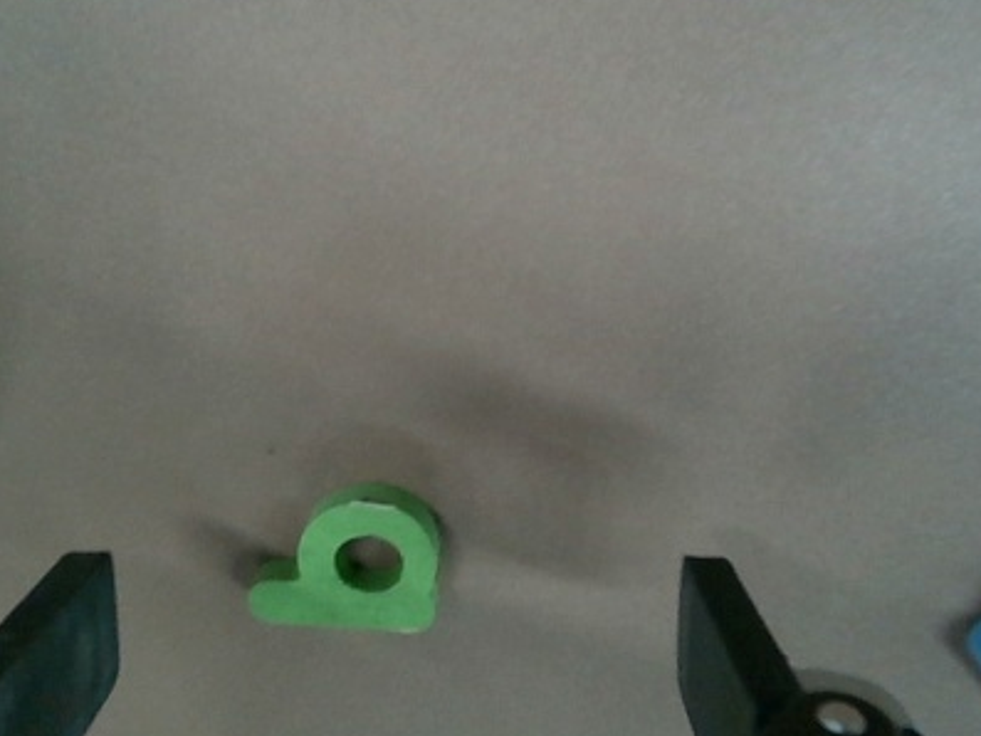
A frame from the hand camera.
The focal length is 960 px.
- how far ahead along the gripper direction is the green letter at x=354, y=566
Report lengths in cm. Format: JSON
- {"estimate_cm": 0.6}
